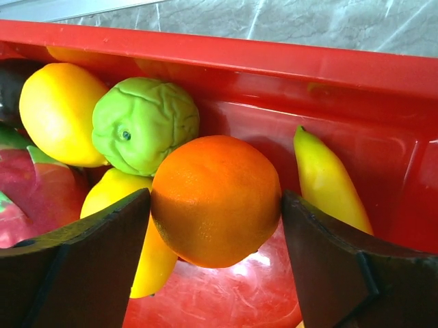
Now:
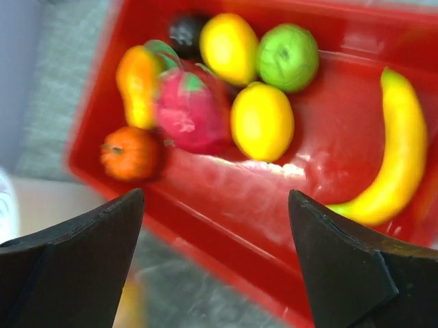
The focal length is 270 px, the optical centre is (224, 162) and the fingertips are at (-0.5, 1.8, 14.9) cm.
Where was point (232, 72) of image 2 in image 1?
[71, 156]
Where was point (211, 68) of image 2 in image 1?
[41, 151]
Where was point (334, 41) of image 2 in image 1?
[221, 90]
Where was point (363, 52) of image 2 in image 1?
[267, 99]
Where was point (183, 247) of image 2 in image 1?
out of view
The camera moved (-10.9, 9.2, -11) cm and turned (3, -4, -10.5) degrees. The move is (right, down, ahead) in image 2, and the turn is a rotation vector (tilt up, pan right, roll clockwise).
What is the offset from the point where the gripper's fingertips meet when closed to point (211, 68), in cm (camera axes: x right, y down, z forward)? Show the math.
Match in image 1: (41, 151)
Lens distortion: small
With the camera's turn undone = (41, 151) rotated by (-3, 4, 10.5) degrees = (71, 135)
Shift in x = 71 - 211 = -140 px
Pixels from centre = 71 - 224 = -153 px
Depth = (focal length * move right - pixels from centre * move ahead) / shift = (270 * (-10.9) - (-153) * (-11)) / (-140) = (-2943 - 1683) / (-140) = -4626 / (-140) = 33.0 cm
Right of the camera = (x - centre x) * depth / focal length = (211 - 224) * 33.0 / 270 = -1.6 cm
Down from the camera = (y - centre y) * depth / focal length = (68 - 162) * 33.0 / 270 = -11.5 cm
Offset = (right, down, depth) - fingertips = (-1.6, -11.5, 33.0) - (-0.5, 1.8, 14.9) = (-1.1, -13.3, 18.1) cm
Between the fingers? no
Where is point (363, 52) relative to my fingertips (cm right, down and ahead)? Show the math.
Match in image 1: (267, 99)
Lens distortion: small
With the camera's turn undone = (267, 99) rotated by (-3, 4, 10.5) degrees = (296, 123)
Shift in y = 123 - 52 = 71 px
Pixels from centre = 123 - 162 = -39 px
Depth = (focal length * move down - pixels from centre * move ahead) / shift = (270 * 9.2 - (-39) * (-11)) / 71 = (2484 - 429) / 71 = 2055 / 71 = 28.9 cm
Right of the camera: about 15.1 cm
Down from the camera: about -12.0 cm
Offset = (right, down, depth) - fingertips = (15.1, -12.0, 28.9) - (-0.5, 1.8, 14.9) = (15.6, -13.8, 14.0) cm
Between the fingers? no
